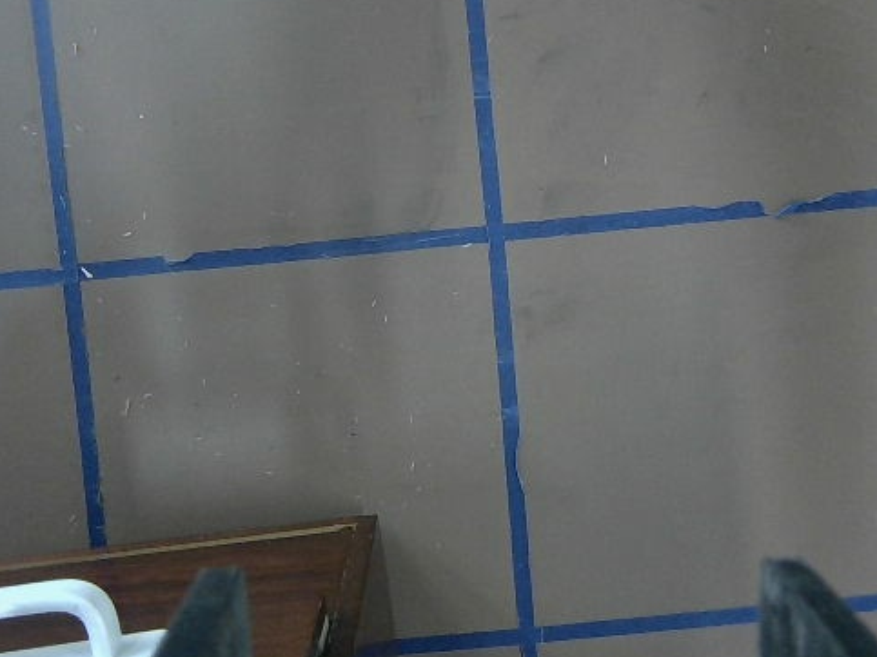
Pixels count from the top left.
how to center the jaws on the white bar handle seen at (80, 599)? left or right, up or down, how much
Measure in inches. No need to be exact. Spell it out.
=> Seven inches left, four inches down.
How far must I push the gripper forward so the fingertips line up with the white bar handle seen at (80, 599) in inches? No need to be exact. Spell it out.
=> Eight inches.
